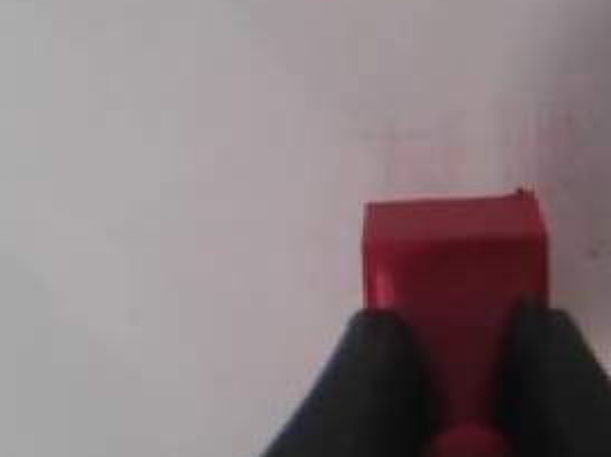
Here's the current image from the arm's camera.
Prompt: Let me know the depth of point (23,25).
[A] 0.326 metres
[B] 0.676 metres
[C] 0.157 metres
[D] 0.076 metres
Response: C

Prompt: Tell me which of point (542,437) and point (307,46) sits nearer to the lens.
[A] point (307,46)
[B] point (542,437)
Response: B

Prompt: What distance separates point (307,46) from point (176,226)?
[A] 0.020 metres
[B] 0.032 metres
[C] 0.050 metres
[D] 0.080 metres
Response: B

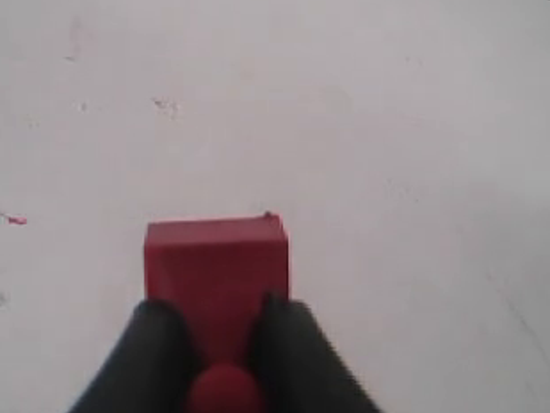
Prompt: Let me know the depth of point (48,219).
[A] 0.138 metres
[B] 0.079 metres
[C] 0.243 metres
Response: C

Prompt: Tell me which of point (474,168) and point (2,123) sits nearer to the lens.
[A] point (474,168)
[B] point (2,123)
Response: B

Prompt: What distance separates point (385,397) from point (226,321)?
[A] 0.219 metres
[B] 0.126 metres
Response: A

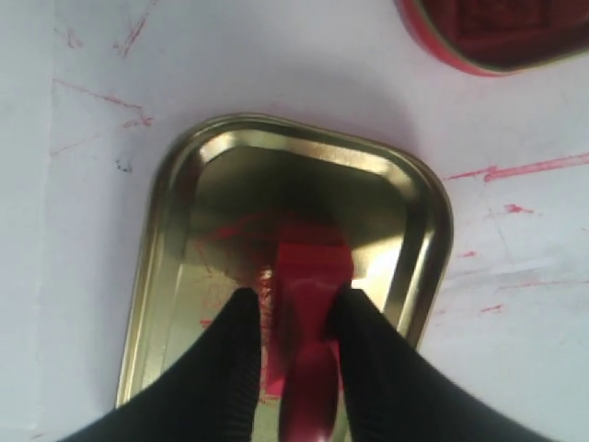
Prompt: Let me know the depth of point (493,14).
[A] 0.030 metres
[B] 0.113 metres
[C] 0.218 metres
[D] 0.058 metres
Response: B

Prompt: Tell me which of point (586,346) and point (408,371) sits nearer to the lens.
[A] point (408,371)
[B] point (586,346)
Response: A

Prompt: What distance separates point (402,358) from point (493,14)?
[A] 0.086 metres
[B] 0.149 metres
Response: A

